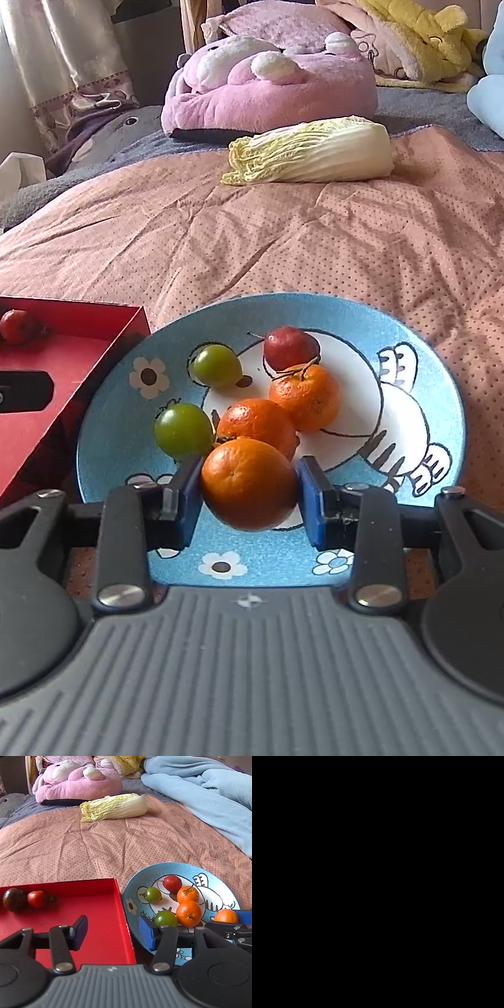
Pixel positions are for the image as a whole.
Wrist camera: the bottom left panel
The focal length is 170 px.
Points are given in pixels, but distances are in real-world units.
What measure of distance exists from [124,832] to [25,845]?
26.3cm

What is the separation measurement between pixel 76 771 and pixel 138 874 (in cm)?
50.5

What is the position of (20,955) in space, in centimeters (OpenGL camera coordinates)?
(-4.7, -3.4, -5.9)

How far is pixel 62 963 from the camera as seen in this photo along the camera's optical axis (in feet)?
0.20

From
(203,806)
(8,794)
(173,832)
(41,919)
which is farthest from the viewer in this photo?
(8,794)

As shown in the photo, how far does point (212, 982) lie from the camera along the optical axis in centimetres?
4.7

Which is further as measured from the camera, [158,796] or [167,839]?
[158,796]

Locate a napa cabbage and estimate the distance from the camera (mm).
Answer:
[114, 807], 457 mm

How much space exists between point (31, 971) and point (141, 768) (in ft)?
4.66

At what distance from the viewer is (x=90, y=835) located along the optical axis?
41.5cm

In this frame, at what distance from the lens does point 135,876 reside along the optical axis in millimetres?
281

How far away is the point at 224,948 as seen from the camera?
65 mm

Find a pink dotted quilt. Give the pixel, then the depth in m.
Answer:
(77, 848), 0.363 m

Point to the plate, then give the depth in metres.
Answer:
[132,884], 0.275 metres

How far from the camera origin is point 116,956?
19.7 centimetres

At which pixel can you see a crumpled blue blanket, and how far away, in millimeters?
(222, 793), 480 millimeters

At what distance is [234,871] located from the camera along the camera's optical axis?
32.0 centimetres

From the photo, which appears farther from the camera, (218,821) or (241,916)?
(218,821)

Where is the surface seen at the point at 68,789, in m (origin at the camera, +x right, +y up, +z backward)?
(-0.202, 0.340, -0.510)

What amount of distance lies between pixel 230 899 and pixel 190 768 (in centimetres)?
70.6

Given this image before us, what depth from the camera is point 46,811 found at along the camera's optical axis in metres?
0.51

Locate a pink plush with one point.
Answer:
[77, 779]
